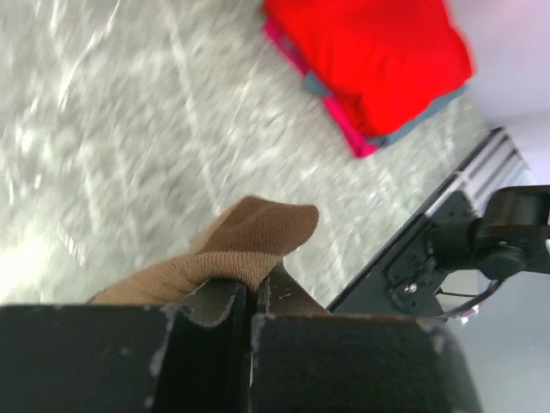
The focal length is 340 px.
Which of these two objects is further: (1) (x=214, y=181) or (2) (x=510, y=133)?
(2) (x=510, y=133)

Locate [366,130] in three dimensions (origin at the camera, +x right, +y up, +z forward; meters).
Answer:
(0.107, 0.090, 0.386)

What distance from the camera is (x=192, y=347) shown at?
0.148ft

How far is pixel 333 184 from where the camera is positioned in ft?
1.315

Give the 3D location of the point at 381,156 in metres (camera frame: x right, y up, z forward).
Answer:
(0.143, 0.069, 0.444)

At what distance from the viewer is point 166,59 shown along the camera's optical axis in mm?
336

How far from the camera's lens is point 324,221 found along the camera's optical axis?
1.263ft

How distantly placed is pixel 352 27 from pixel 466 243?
0.284 metres

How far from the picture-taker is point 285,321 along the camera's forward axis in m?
0.033

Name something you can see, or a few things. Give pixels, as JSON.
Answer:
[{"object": "tan sock", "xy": [259, 237]}]

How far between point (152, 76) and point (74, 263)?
0.616 ft

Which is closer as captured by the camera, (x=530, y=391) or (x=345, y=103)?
(x=345, y=103)

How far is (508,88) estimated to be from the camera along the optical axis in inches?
21.27

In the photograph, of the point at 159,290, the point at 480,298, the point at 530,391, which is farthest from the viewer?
the point at 530,391

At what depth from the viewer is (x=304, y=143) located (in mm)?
392

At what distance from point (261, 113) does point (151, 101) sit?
0.381 ft

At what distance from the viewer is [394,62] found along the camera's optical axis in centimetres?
40.7

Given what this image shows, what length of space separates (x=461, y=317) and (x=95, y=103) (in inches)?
19.63
